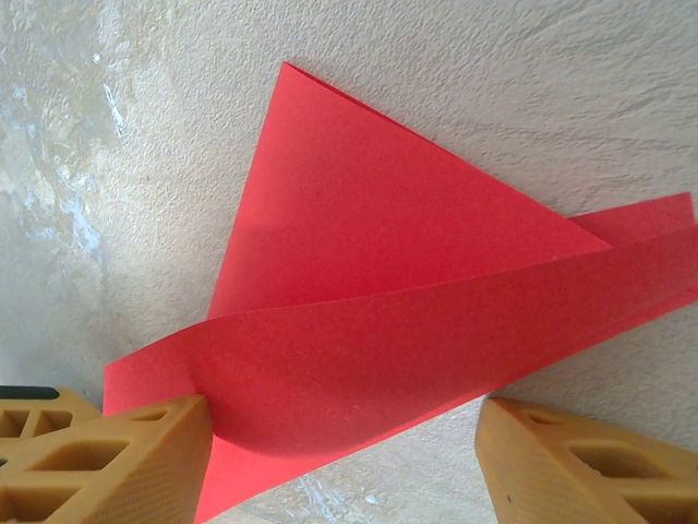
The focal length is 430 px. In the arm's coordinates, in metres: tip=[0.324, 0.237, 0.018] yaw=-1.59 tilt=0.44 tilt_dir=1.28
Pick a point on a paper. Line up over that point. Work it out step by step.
Paper: at (394, 284)
Spot straight below the gripper: (349, 414)
Gap right in the picture ≈ 0.007 m
Gap up in the picture ≈ 0.030 m
Picture right, in the arm's axes = (cos(yaw), sin(yaw)) = (cos(-1.59), sin(-1.59)) = (-0.019, -1.000)
Picture up, in the arm's axes = (-sin(yaw), cos(yaw)) = (1.000, -0.019)
Move = gap right × picture right + gap up × picture up = 0.007 × (-0.019, -1.000) + 0.030 × (1.000, -0.019) = (0.030, -0.008) m
Target = tip + move = (0.324, 0.237) + (0.030, -0.008) = (0.354, 0.229) m
Distance to move = √(0.030² + (-0.008)²) = 0.031 m
Already lined up (within 0.02 m)? 0.031 ≥ 0.02, so no
